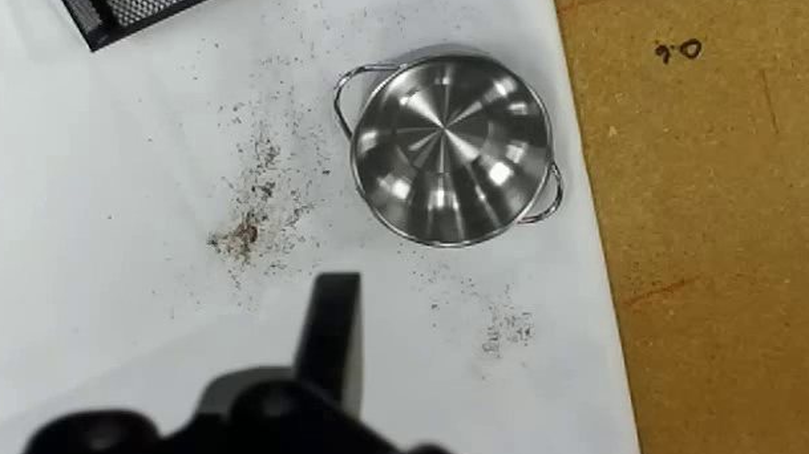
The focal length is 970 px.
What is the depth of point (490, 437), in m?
0.71
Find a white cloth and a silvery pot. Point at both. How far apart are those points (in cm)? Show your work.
White cloth: at (0, 175), depth ≈ 61.6 cm
Silvery pot: at (450, 149), depth ≈ 61.1 cm
Difference across the image ≈ 28.5 cm
Depth difference = 61.6 − 61.1 = 0.5 cm
Distance = √(difference across the image² + depth difference²) = √(28.5² + 0.5²) = 28.5 cm
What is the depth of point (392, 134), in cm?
60.7
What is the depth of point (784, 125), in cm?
65.9
